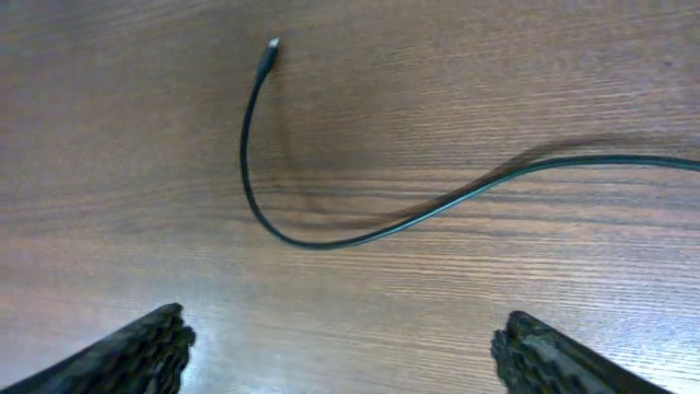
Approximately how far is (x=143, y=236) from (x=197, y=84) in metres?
0.13

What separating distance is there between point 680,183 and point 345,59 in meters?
0.19

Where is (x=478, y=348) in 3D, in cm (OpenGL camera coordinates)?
(7.4, -8.6, -19.8)

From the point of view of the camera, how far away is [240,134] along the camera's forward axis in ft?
0.85

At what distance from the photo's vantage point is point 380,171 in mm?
221

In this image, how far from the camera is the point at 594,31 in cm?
18.5

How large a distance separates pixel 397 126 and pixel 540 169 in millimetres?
84

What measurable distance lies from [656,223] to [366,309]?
158mm

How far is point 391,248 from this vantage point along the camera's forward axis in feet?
0.71

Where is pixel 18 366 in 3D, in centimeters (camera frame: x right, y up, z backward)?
(-31.1, -16.1, -33.4)

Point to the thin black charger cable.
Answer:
(318, 246)

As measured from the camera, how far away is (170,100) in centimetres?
28.3

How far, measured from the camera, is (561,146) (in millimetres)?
188

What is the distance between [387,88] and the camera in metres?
0.22

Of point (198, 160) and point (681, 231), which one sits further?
point (198, 160)

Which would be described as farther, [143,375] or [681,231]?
[681,231]

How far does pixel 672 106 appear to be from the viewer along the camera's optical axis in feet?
0.57

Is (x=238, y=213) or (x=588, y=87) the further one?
(x=238, y=213)
